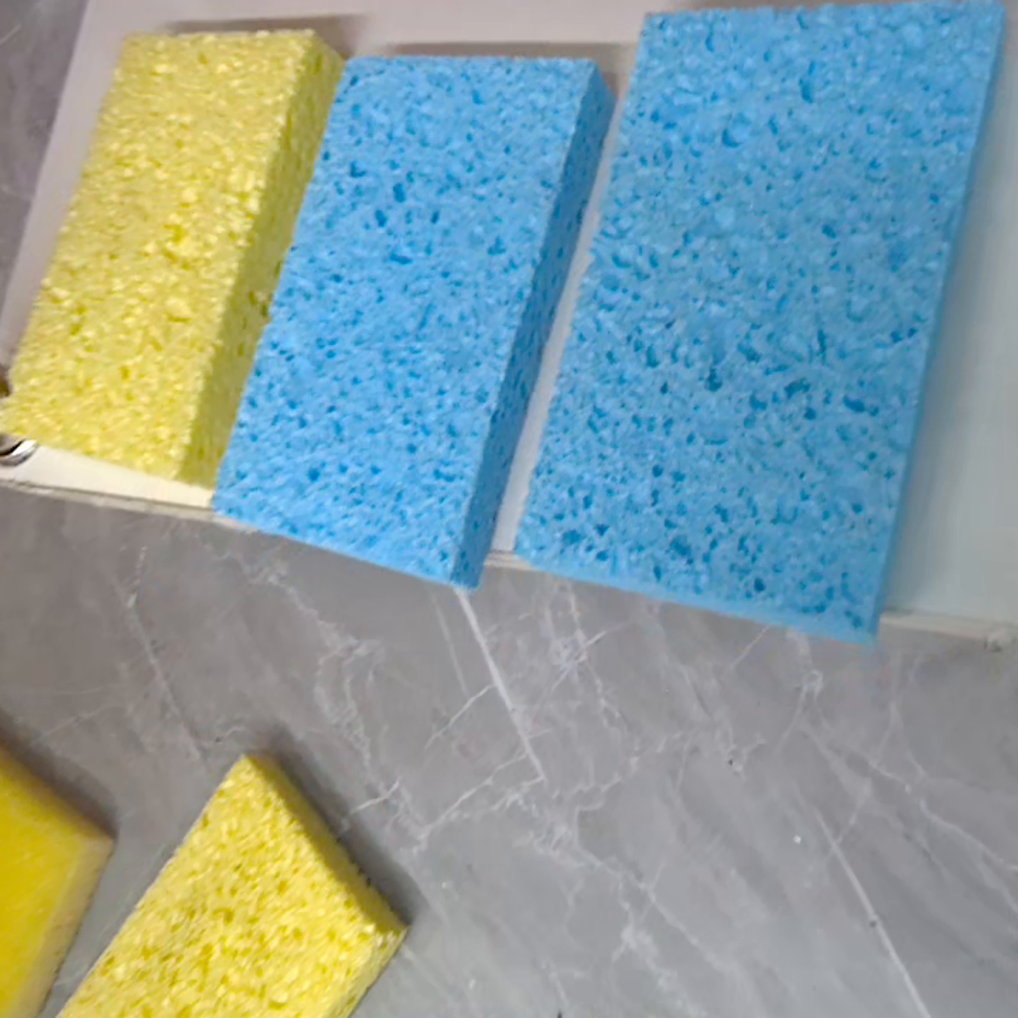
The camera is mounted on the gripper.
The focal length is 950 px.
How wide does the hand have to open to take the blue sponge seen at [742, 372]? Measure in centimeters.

approximately 7.4 cm

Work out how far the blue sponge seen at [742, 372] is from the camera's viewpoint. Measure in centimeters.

approximately 19.0 cm

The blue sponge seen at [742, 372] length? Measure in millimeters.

approximately 118 mm

